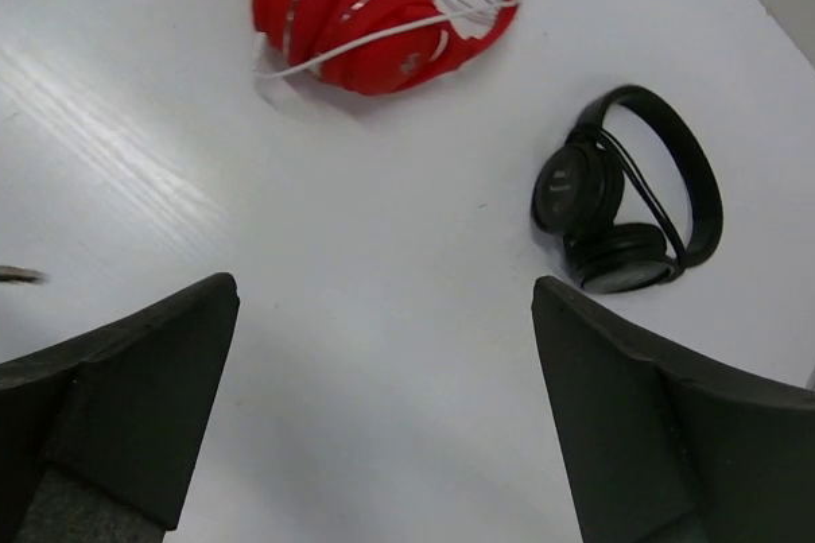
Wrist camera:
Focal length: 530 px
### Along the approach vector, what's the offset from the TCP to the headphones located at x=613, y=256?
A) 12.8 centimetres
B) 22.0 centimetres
A

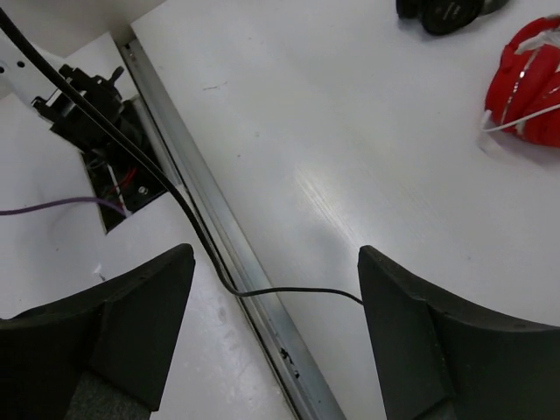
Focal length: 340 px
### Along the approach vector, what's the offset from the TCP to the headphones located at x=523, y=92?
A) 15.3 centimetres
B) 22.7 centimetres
B

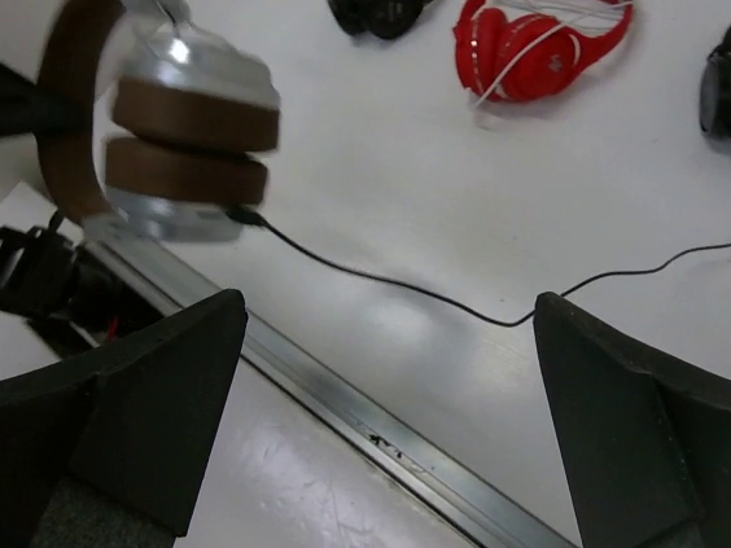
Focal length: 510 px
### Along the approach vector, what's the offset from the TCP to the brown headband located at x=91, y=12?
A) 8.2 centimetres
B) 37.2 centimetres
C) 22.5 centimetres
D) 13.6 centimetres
C

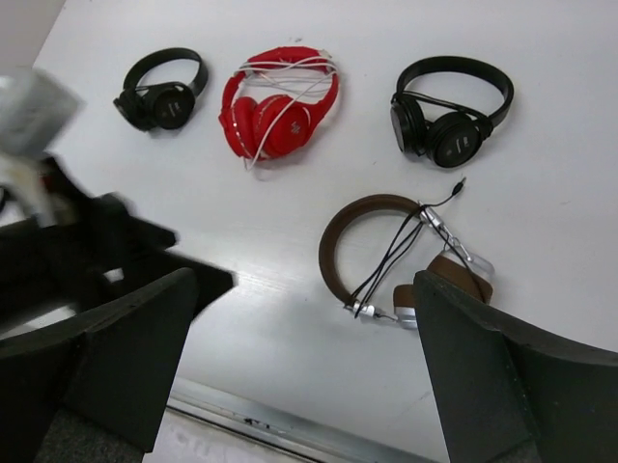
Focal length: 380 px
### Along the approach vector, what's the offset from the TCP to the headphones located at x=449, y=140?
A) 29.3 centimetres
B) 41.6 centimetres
A

